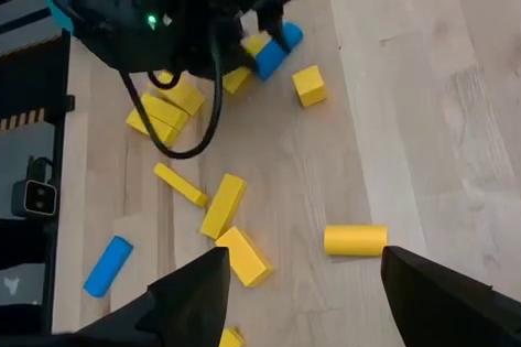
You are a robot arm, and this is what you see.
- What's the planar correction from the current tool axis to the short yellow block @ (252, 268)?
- Left 3.3 cm and down 14.0 cm
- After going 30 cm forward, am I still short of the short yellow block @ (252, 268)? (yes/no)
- No
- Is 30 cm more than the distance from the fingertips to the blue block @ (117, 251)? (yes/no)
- No
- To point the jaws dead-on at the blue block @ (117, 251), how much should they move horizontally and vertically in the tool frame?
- Left 20.6 cm and down 15.9 cm
